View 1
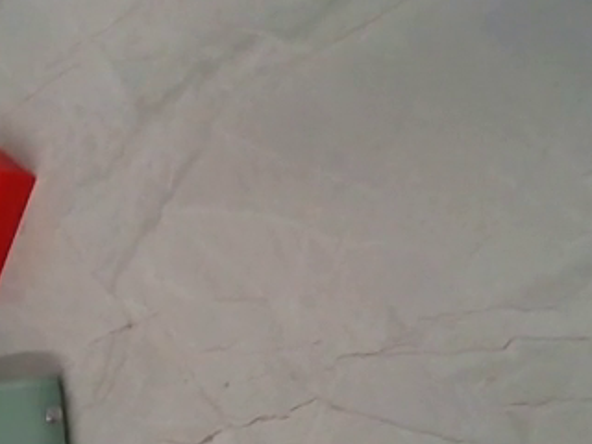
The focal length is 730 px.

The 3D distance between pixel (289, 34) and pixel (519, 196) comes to 91 millimeters.
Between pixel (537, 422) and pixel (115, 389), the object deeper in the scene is pixel (115, 389).
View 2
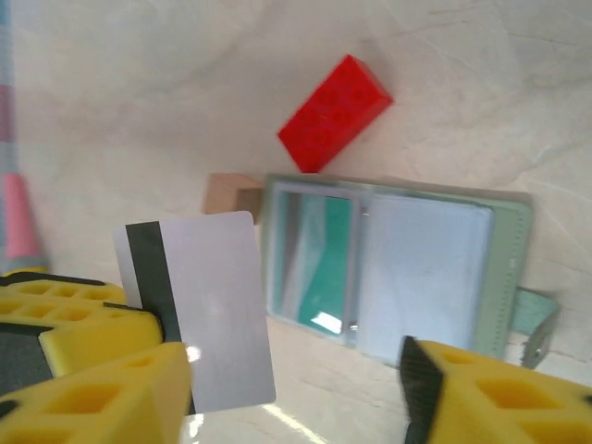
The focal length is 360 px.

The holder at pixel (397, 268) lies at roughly 200 millimeters from the camera.
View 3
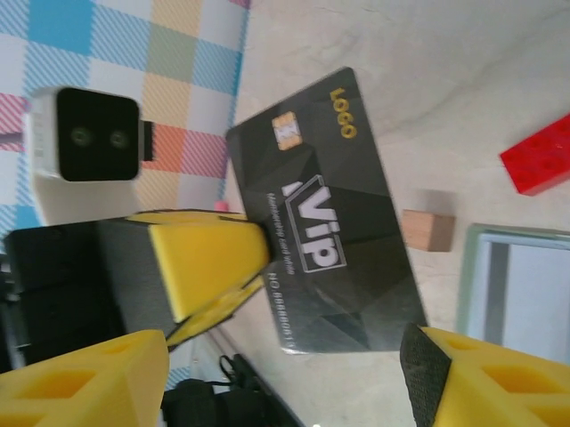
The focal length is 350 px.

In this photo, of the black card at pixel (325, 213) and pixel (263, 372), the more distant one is pixel (263, 372).
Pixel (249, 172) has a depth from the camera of 126 millimeters.
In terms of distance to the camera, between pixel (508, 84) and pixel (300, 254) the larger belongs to pixel (508, 84).
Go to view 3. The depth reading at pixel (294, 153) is 116 millimeters.
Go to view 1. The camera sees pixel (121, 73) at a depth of 283 millimeters.
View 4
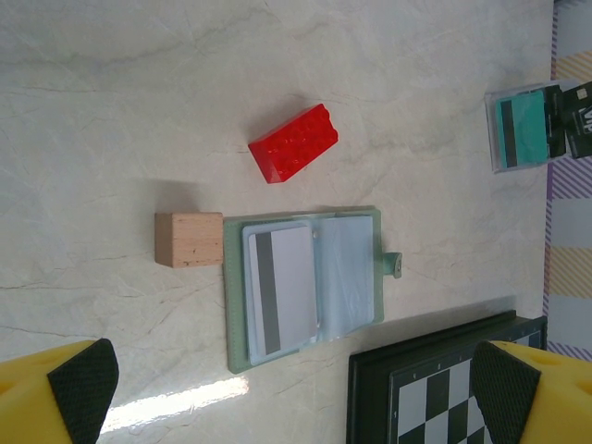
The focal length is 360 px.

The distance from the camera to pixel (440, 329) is 411 millimeters.
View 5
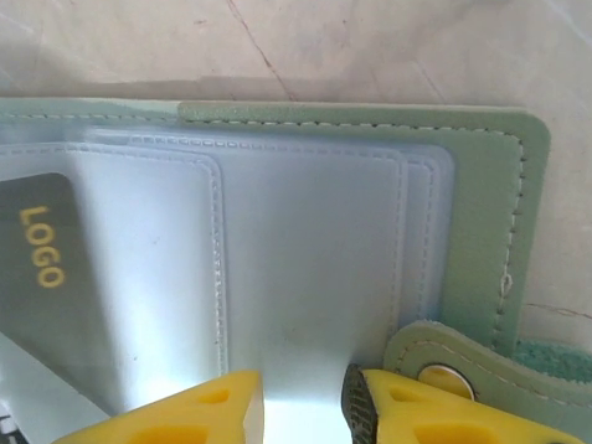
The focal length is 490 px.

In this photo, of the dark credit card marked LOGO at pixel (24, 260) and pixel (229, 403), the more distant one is the dark credit card marked LOGO at pixel (24, 260).
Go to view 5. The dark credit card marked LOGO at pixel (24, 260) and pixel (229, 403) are 57 millimeters apart.
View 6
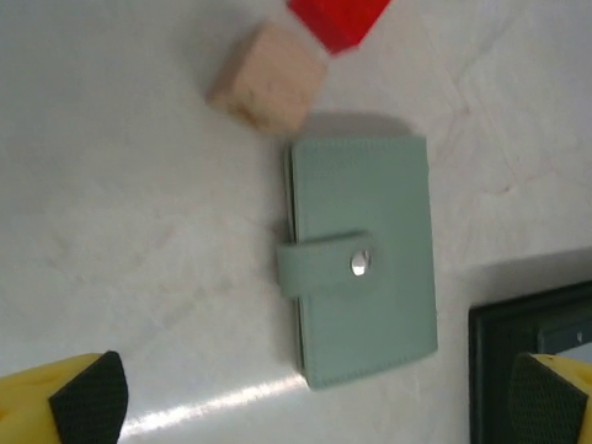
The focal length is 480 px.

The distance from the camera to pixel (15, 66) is 158 millimeters.
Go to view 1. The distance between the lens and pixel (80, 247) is 287 millimeters.
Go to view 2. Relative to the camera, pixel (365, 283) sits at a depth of 213 millimeters.
